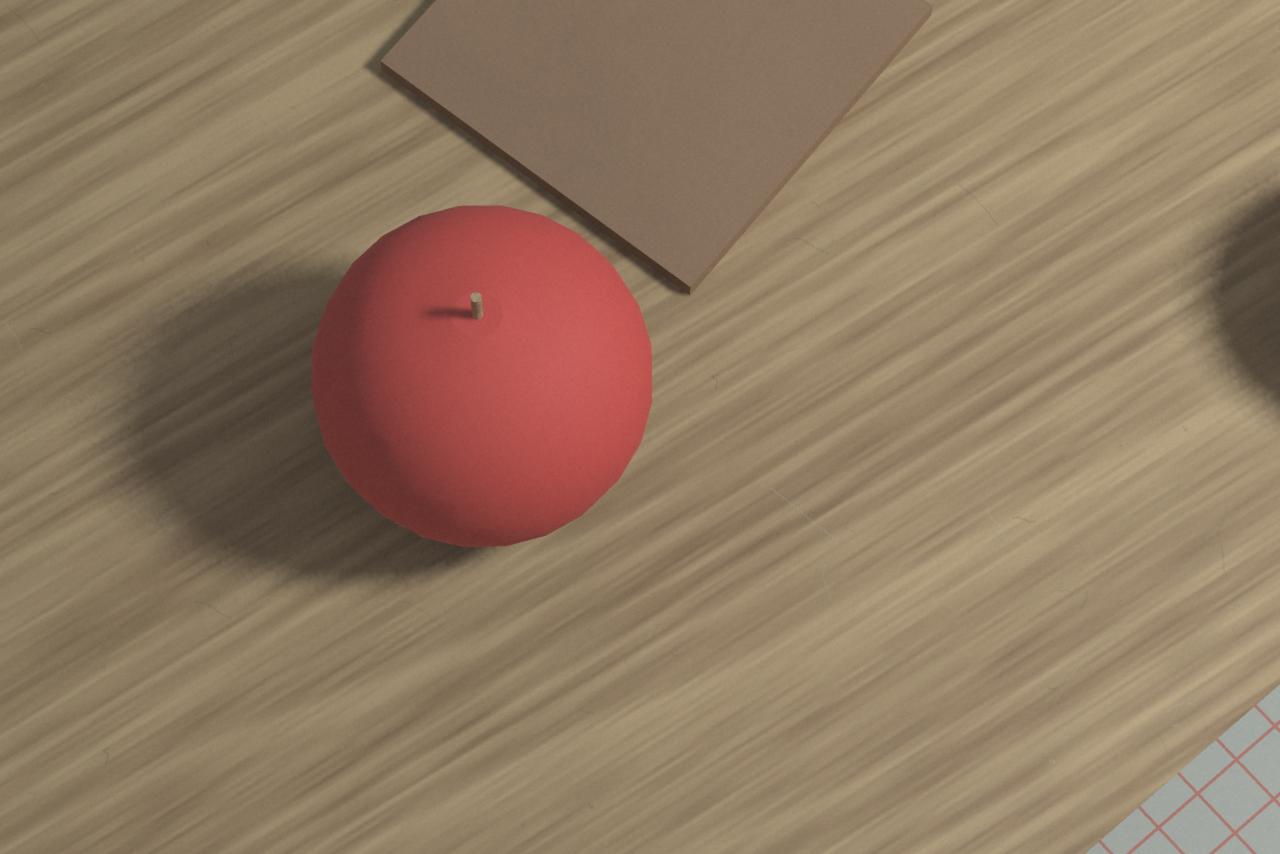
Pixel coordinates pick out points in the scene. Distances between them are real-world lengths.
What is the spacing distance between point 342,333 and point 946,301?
6.39 inches

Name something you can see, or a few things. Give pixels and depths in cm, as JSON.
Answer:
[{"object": "tile", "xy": [654, 102], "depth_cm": 102.4}]

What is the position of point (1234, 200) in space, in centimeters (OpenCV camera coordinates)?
(15.0, -5.7, 102.0)

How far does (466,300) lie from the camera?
92.8 cm

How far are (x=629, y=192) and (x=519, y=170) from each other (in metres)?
0.029

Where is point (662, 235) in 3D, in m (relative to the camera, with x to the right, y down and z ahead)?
(0.006, -0.048, 1.010)

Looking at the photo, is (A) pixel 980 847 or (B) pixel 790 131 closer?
(A) pixel 980 847

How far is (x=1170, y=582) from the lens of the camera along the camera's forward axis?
0.983 metres

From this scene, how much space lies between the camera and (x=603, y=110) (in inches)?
40.26

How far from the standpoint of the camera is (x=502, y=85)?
1025mm

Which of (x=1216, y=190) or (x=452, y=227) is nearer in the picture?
(x=452, y=227)

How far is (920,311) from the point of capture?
1009 millimetres

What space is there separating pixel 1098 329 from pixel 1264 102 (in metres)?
0.077

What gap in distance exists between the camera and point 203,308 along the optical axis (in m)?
1.008

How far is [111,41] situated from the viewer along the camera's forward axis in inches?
40.75

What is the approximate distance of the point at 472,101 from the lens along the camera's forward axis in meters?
1.023
